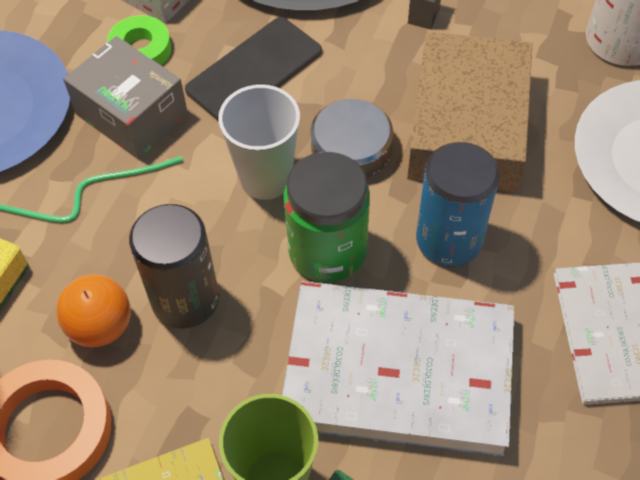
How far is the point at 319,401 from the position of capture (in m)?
0.857

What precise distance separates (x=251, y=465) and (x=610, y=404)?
326 mm

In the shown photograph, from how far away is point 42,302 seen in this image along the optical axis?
0.941 metres

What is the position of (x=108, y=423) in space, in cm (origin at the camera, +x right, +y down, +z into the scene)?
(-18.7, 16.2, 86.6)

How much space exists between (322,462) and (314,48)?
469mm

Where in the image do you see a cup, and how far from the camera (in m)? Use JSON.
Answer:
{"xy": [259, 127], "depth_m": 0.984}

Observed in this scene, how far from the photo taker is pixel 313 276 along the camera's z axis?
3.071 feet

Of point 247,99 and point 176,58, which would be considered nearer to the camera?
point 247,99

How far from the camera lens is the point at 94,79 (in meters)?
1.003

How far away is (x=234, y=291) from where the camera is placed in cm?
94.4

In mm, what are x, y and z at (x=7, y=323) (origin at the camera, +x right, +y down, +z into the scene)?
(-297, 79, 930)

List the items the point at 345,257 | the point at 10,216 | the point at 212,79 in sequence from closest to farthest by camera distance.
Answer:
the point at 345,257 < the point at 10,216 < the point at 212,79

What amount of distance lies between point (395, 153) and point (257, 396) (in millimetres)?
352

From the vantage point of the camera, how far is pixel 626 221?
97.9 cm

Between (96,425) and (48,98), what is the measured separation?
1.266 ft

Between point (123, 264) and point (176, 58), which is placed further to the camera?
point (176, 58)

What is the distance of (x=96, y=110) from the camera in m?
1.004

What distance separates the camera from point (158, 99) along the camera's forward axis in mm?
991

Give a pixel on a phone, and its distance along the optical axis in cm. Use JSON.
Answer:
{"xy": [254, 64], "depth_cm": 107.8}
